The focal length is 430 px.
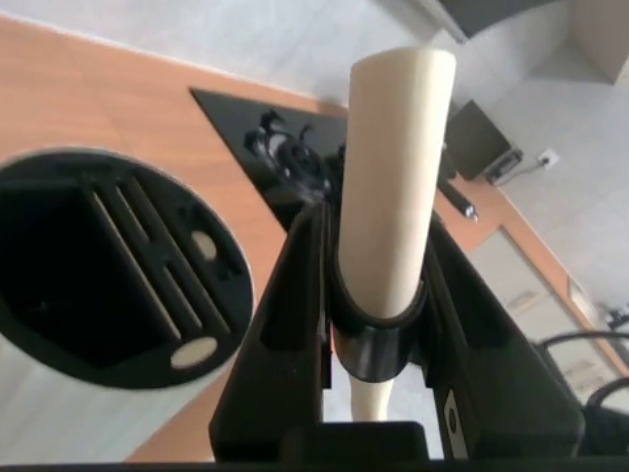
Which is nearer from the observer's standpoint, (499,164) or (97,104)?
(97,104)

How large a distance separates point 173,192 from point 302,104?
0.89 meters

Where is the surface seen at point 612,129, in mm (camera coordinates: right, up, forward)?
(1256, 451, 1715)

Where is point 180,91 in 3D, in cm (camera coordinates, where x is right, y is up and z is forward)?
(-23.2, 25.1, 75.0)

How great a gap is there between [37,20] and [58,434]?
0.61 metres

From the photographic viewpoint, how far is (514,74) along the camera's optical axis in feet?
5.87

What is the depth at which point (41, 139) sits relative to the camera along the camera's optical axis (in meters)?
0.48

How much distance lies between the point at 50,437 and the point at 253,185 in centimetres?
54.4

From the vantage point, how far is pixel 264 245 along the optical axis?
63.7cm

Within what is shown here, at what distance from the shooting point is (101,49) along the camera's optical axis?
2.194 ft

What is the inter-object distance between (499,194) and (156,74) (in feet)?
5.33

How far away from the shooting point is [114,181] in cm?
23.4

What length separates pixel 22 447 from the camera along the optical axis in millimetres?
209

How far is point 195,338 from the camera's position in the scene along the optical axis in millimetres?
208

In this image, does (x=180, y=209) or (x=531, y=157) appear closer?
(x=180, y=209)

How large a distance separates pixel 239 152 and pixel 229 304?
0.56 meters

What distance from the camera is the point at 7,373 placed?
17.8cm

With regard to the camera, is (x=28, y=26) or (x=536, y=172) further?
(x=536, y=172)

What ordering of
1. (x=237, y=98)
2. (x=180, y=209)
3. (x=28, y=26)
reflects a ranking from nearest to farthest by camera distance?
(x=180, y=209) < (x=28, y=26) < (x=237, y=98)

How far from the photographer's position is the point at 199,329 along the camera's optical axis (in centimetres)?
21.2

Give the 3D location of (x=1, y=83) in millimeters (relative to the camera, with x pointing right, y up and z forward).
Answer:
(-347, 170, 488)

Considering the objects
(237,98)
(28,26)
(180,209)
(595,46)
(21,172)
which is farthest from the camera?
(595,46)

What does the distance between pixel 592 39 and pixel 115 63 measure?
1.69 meters
